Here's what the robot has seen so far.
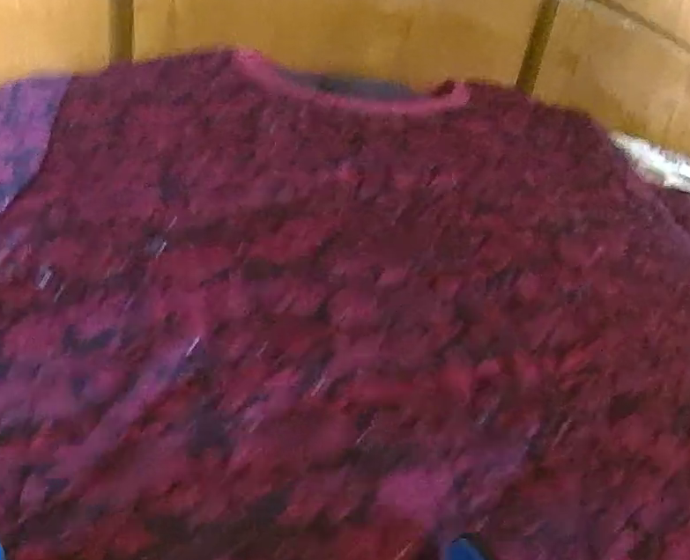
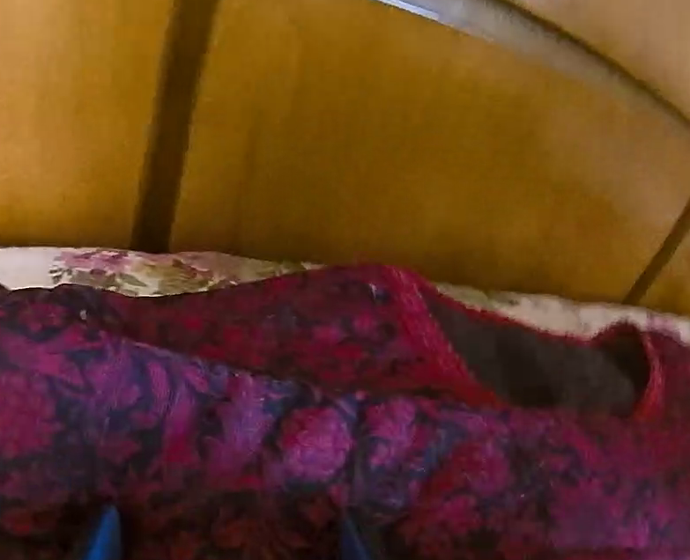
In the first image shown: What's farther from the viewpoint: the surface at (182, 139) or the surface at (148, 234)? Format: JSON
{"value": "surface at (182, 139)"}

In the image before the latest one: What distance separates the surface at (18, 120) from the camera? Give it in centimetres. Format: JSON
{"value_cm": 22.8}

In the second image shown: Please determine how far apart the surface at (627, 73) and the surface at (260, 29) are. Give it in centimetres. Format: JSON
{"value_cm": 20.3}

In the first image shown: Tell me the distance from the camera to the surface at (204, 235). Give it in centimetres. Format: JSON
{"value_cm": 19.8}

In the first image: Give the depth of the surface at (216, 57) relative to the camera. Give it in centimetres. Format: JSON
{"value_cm": 31.0}

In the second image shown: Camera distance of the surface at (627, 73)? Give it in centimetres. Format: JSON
{"value_cm": 26.6}

